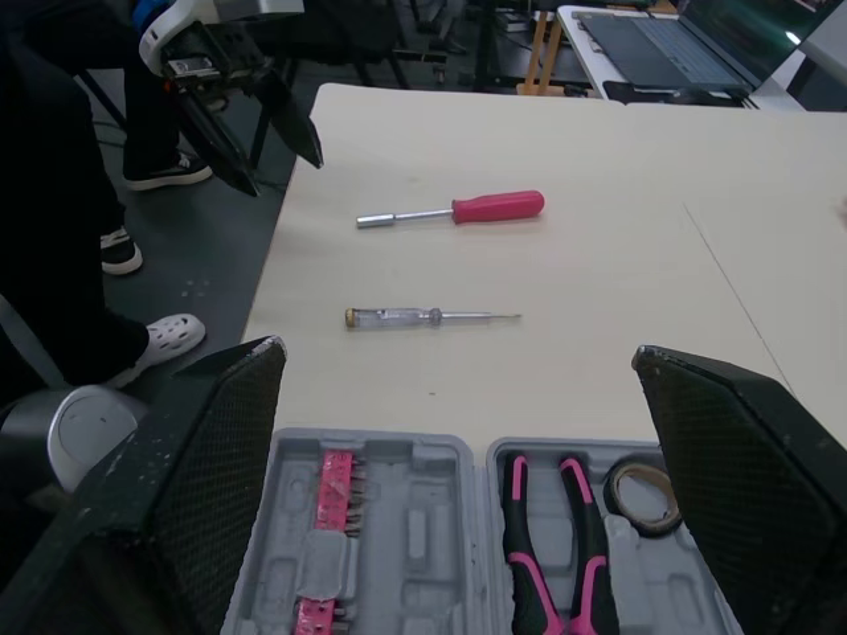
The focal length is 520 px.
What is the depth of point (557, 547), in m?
0.270
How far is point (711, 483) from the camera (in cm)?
7.8
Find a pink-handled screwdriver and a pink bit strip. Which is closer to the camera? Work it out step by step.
Pink-handled screwdriver: pixel (512, 205), depth ≈ 47.1 cm
Pink bit strip: pixel (336, 472), depth ≈ 28.8 cm
Depths: 28.8 < 47.1
Closer: pink bit strip
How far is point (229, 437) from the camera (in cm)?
7.4
